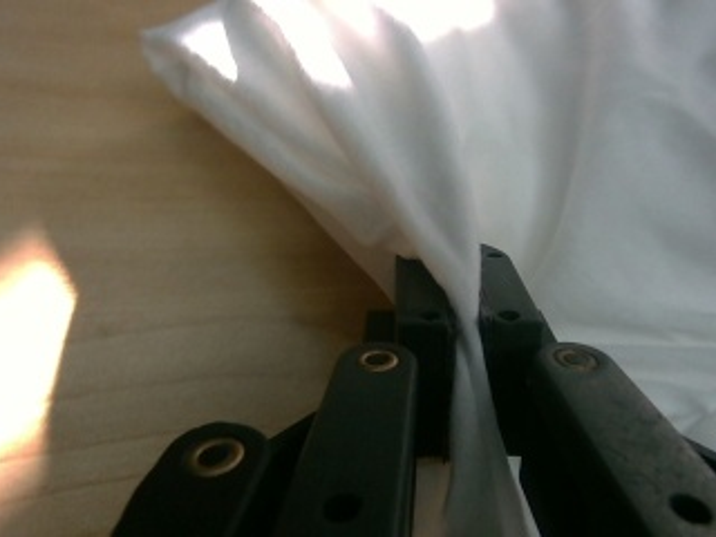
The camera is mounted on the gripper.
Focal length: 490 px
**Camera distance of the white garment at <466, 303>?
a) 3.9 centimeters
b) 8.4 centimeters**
b

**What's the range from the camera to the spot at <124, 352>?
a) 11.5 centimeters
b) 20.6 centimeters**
a

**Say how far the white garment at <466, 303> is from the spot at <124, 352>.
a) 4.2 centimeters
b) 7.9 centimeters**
b

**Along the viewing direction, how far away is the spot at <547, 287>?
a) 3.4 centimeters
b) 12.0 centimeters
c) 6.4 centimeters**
b

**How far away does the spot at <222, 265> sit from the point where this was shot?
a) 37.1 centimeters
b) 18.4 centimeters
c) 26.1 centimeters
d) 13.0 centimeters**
d

